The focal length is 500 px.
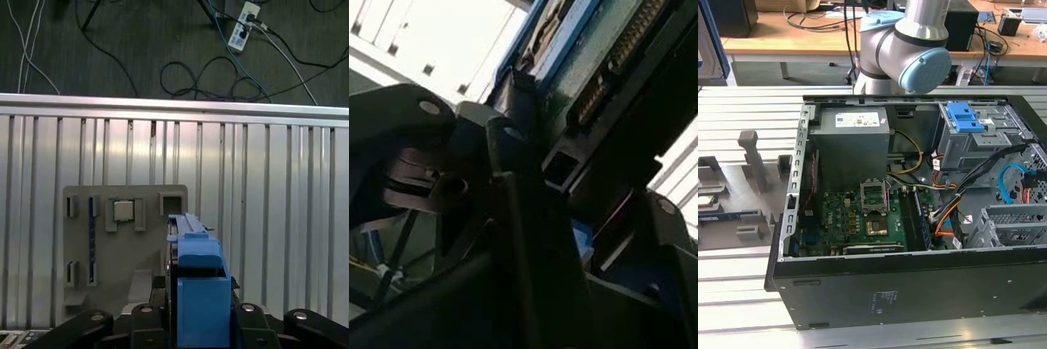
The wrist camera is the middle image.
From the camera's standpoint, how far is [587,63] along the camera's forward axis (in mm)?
131

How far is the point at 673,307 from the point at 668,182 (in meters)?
0.491

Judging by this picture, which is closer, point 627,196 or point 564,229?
point 564,229

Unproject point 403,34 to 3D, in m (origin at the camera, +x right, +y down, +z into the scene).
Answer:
(-0.119, -0.139, 0.495)

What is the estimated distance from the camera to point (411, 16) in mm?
483

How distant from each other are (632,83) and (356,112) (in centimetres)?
6.0

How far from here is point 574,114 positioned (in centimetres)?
12.4

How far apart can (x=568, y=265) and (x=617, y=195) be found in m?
0.050

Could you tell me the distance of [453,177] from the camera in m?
0.114

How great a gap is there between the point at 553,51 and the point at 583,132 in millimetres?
53

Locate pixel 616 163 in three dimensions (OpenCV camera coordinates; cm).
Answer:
(2.3, -0.3, 12.4)

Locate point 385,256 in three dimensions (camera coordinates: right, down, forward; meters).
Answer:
(-0.413, 0.243, 1.512)

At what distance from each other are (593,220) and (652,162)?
0.072ft

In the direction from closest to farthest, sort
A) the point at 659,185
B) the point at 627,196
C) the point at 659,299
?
1. the point at 659,299
2. the point at 627,196
3. the point at 659,185

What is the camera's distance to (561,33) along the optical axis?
166 millimetres

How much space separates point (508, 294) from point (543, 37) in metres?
0.139

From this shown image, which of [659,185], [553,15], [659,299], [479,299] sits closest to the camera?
[479,299]

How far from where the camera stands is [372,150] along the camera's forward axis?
94 millimetres

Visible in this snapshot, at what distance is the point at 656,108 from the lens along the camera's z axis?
116 mm

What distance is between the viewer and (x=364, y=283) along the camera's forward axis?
1743 mm

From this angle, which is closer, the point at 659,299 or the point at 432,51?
the point at 659,299

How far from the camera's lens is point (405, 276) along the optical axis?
1.362m

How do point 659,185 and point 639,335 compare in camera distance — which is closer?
point 639,335
